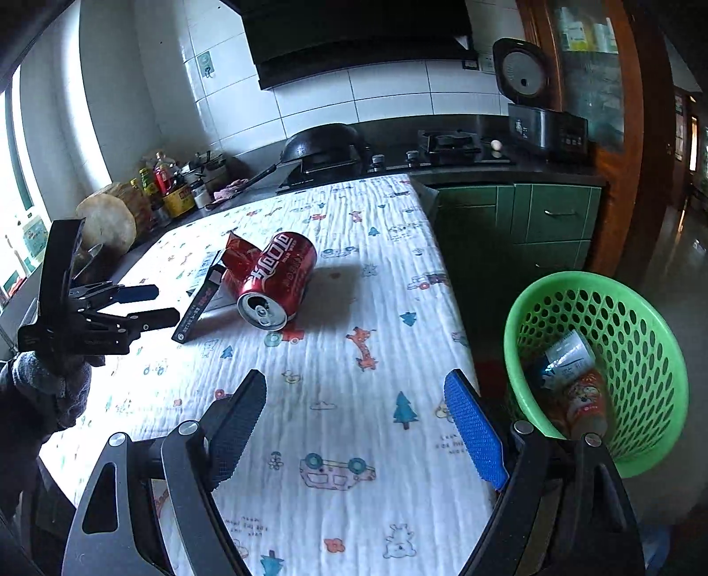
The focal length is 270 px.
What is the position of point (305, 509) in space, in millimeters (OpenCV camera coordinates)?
(-32, 142, 145)

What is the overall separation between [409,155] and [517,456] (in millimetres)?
833

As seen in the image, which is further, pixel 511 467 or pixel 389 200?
pixel 389 200

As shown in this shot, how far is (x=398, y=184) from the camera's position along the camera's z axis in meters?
0.557

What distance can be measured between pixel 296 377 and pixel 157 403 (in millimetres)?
175

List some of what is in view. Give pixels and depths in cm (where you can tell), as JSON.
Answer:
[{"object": "red-labelled bottle", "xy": [586, 403]}, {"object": "crushed pale container", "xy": [568, 354], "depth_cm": 27.6}, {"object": "green basket", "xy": [641, 354]}]

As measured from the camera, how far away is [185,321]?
28.0cm

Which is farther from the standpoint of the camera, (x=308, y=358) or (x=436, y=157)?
(x=436, y=157)

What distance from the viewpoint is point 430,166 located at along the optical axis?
694 mm

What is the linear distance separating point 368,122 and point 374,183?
62.5 centimetres

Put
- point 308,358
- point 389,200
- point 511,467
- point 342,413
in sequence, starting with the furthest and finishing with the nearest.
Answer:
point 389,200 → point 308,358 → point 342,413 → point 511,467

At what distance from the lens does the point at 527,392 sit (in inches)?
7.36

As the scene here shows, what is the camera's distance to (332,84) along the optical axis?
2.845 feet

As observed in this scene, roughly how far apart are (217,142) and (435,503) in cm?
143.7

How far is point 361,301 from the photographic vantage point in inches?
11.58

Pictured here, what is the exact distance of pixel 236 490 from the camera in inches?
6.23

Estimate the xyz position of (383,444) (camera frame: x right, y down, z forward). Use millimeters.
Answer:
(22, 101, 175)

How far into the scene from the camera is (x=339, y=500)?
148mm
